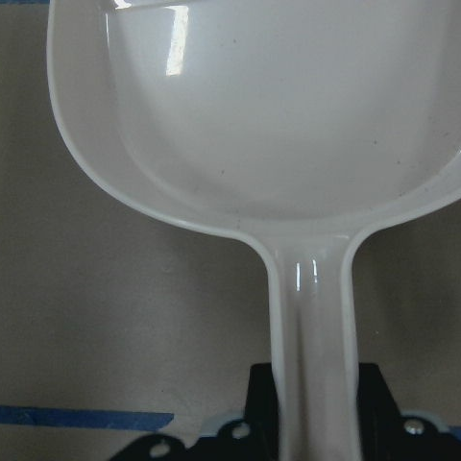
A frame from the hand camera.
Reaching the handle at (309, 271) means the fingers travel one millimetre left, forty-three millimetres up and three millimetres forward.
